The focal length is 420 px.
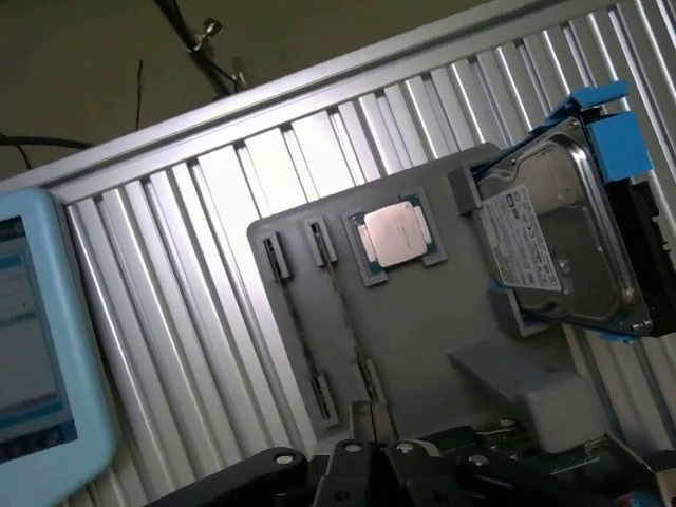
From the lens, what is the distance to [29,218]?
29.6 centimetres

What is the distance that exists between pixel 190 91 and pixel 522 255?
49.06 inches

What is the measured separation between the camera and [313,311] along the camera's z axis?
1.038 feet

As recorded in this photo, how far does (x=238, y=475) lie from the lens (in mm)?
94

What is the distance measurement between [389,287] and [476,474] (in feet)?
0.73

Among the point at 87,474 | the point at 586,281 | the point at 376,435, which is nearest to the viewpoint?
the point at 376,435

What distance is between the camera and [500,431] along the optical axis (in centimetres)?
27.5

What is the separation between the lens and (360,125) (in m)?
0.33

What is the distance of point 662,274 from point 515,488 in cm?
13.1

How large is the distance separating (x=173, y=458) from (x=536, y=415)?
0.894ft

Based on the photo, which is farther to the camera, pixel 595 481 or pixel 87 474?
pixel 595 481

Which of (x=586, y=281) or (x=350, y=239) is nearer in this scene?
(x=586, y=281)

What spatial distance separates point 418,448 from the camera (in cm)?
11.0

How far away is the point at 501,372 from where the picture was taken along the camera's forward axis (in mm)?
230

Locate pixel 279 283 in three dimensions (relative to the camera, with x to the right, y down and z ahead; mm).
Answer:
(-44, 19, 316)

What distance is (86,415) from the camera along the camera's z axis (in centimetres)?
28.7

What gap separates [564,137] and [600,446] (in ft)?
0.59

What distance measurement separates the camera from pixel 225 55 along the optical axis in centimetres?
123.9

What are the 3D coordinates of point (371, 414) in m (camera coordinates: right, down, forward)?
(0.011, 0.052, 0.138)

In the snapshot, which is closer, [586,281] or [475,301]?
[586,281]

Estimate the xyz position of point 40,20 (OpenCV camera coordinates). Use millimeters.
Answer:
(-920, -739, 1278)

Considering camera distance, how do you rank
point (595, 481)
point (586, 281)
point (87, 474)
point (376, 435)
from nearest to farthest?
point (376, 435), point (586, 281), point (87, 474), point (595, 481)

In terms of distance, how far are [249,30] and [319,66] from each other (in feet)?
3.55
